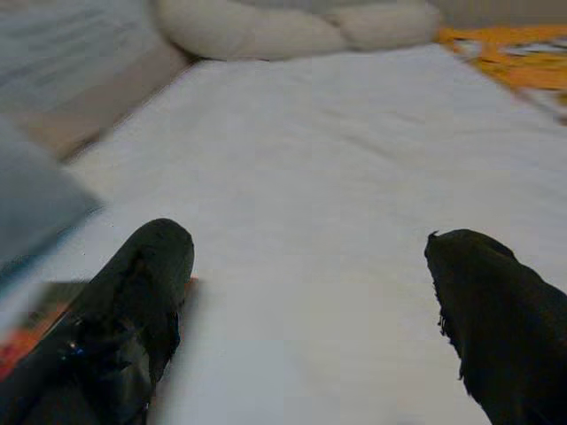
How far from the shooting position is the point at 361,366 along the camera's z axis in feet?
0.808

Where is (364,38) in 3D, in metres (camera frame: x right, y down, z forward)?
(0.216, -0.450, 0.946)

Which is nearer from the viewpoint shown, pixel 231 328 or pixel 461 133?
pixel 231 328

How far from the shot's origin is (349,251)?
34.0 cm

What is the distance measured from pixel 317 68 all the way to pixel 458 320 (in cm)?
85.9

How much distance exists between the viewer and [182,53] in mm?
978

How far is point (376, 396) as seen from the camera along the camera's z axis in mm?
228

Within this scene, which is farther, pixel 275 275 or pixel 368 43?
pixel 368 43

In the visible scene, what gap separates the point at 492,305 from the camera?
0.073 m

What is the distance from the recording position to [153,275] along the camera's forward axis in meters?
0.075

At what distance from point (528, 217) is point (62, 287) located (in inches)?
17.80

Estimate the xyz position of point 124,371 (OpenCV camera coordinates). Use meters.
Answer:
(-0.027, 0.028, 0.062)

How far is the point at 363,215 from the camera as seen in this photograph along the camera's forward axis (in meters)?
0.385

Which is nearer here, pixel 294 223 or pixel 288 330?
pixel 288 330

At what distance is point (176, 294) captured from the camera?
8.4 centimetres

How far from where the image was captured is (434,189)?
41.6cm

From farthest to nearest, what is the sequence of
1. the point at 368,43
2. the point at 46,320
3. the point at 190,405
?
the point at 368,43
the point at 46,320
the point at 190,405

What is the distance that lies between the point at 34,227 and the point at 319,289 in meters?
0.274

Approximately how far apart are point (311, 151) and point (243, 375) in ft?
1.117

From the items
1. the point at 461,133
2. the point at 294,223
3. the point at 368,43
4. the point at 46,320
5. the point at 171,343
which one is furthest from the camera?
the point at 368,43

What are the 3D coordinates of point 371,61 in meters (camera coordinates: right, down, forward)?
(0.216, -0.359, 0.873)

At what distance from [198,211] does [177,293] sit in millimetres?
333

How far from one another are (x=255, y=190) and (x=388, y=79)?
1.662 feet
